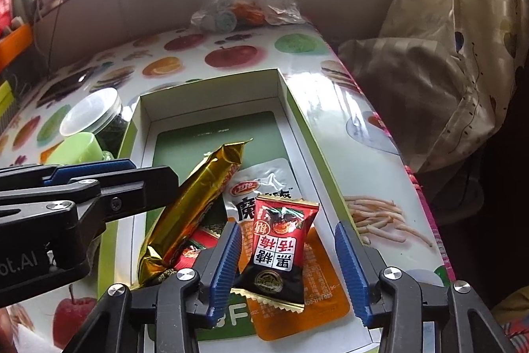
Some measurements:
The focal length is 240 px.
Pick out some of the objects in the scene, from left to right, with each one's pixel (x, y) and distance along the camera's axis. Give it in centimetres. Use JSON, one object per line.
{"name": "gold foil snack wrapper", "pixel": [159, 249], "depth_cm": 12.2}
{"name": "red snack packet", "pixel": [202, 238], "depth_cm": 14.3}
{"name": "red snack packet", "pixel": [272, 275], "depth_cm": 11.3}
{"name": "orange white snack packet", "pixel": [326, 301], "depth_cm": 12.0}

